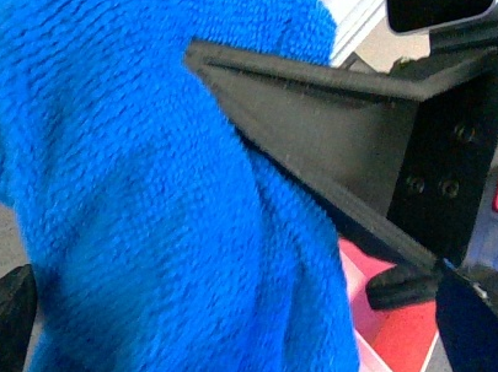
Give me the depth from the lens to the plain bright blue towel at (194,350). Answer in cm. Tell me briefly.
Roughly 9.3 cm.
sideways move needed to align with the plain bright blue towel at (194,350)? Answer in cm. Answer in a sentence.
I'd say 0.8 cm left.
